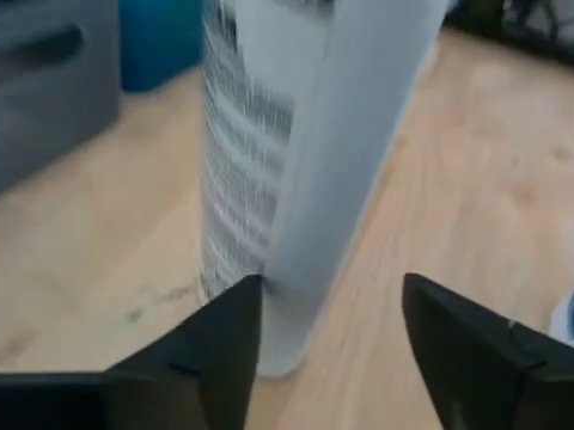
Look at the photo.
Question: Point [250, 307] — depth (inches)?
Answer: 3.4 inches

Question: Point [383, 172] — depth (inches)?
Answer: 10.1 inches

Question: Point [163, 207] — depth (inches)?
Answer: 8.1 inches

